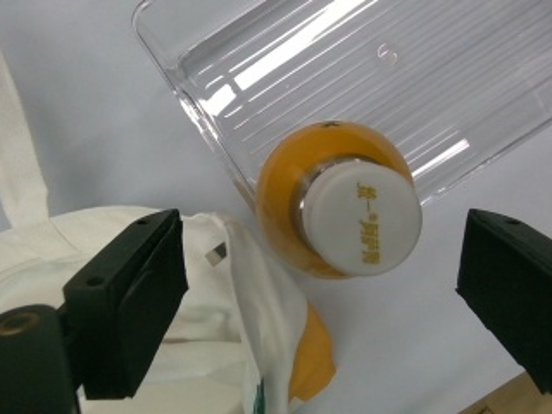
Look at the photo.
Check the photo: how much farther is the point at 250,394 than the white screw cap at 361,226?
About 0.101m.
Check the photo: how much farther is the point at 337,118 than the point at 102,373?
About 0.188m.
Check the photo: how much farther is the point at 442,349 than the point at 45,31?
About 0.041m.
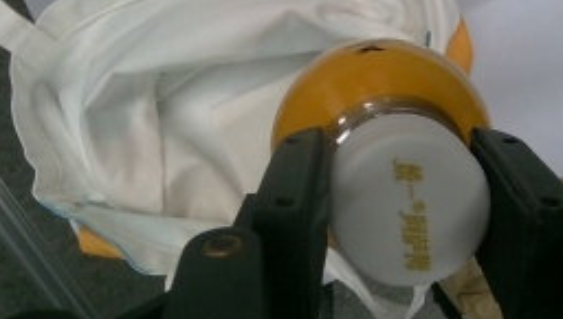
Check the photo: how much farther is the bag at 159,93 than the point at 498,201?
About 0.320m.
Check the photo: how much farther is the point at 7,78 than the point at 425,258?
About 1.102m.
